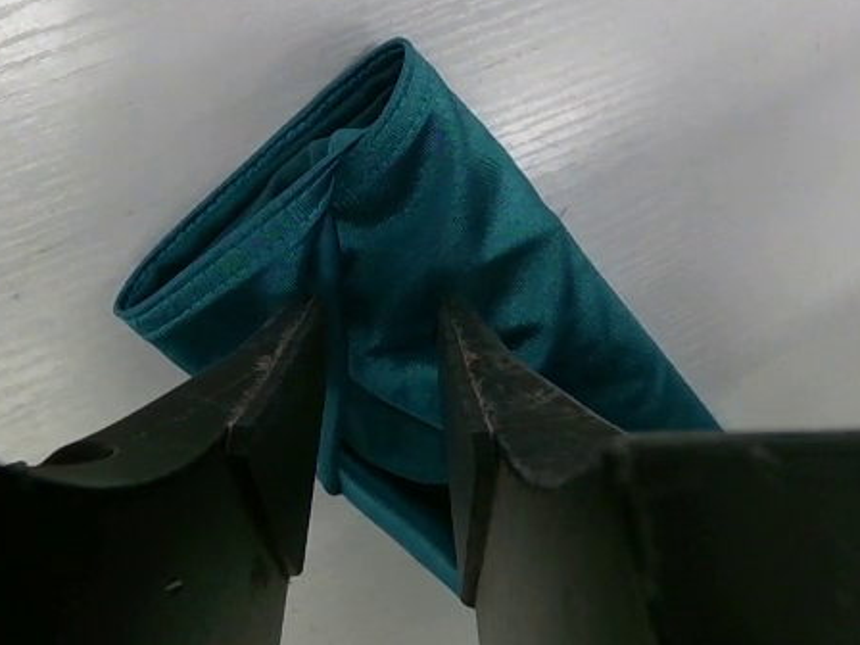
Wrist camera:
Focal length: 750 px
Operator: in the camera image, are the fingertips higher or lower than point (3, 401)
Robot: higher
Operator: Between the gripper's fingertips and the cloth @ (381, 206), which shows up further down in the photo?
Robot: the gripper's fingertips
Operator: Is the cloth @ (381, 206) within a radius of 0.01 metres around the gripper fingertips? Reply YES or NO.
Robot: NO
